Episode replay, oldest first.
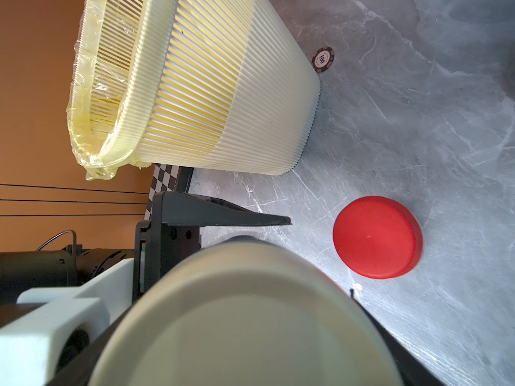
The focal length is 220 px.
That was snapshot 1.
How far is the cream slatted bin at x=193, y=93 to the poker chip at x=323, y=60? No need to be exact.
29 cm

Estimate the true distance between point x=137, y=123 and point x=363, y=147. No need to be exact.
31 cm

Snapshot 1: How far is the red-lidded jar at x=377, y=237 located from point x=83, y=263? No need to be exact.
25 cm

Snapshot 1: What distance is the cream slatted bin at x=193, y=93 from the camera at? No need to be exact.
19 cm

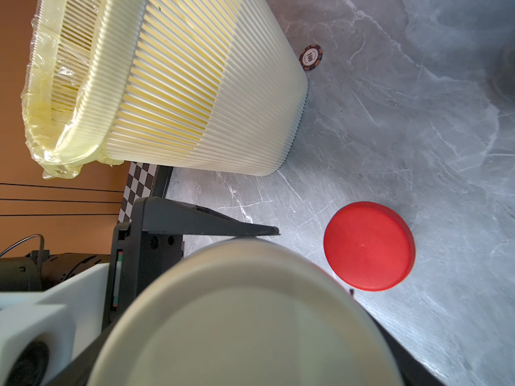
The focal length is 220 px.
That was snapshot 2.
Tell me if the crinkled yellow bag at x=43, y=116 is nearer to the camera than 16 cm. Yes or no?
No

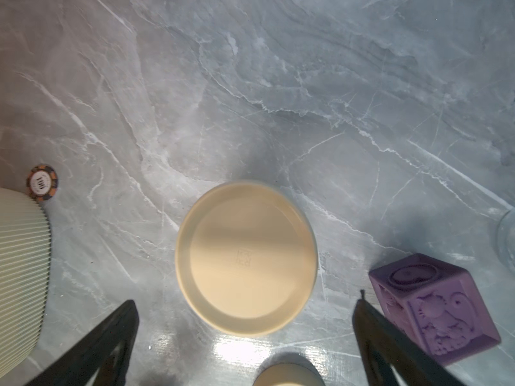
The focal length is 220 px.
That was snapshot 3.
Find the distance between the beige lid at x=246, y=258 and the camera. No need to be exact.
12 cm

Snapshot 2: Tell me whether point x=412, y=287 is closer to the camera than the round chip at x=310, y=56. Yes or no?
Yes

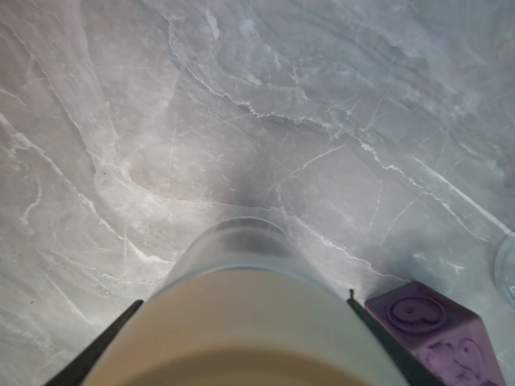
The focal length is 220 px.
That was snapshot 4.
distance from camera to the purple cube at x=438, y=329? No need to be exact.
16 cm

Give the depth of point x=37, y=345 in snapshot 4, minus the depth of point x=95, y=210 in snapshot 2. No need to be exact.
-45 cm

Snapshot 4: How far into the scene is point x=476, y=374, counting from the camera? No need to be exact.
16 cm

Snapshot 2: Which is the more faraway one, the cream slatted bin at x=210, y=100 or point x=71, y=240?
Point x=71, y=240

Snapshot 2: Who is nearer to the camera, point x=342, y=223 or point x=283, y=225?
Point x=342, y=223

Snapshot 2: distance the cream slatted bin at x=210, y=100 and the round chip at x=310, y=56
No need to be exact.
26 cm

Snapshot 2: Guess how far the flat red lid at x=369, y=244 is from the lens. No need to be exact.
19 cm

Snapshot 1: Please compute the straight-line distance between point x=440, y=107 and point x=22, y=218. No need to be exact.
88 cm

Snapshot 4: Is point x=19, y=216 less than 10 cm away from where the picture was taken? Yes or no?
No

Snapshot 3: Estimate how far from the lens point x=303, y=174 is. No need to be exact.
23 cm

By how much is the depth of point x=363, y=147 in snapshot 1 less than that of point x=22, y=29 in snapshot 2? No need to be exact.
11 cm

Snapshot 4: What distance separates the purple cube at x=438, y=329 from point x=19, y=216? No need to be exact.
35 cm

